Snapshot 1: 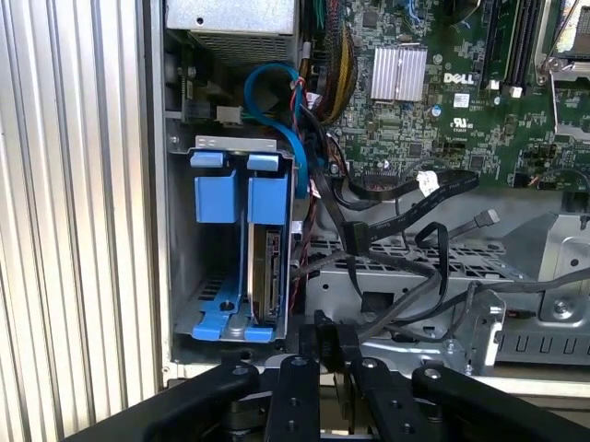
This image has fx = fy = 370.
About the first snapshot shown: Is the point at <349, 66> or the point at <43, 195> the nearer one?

the point at <349, 66>

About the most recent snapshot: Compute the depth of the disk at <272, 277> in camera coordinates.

~220 millimeters

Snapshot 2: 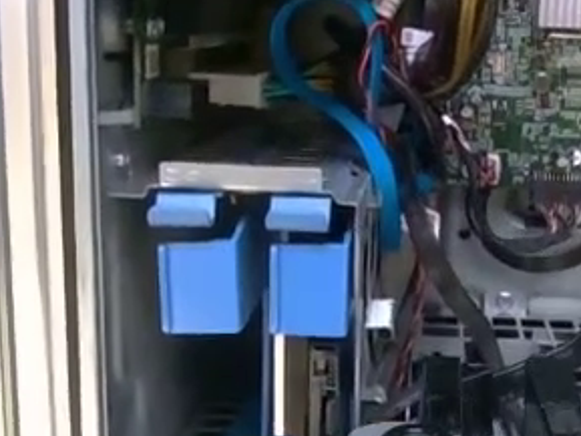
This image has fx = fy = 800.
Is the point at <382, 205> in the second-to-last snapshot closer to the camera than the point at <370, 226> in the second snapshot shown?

nope

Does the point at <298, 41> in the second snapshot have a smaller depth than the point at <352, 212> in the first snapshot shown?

yep

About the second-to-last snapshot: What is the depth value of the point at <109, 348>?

~405 millimeters

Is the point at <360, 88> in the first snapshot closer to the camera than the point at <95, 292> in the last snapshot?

nope

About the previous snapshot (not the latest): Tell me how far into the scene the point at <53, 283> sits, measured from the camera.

~387 millimeters

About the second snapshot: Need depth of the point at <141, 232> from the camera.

~250 millimeters

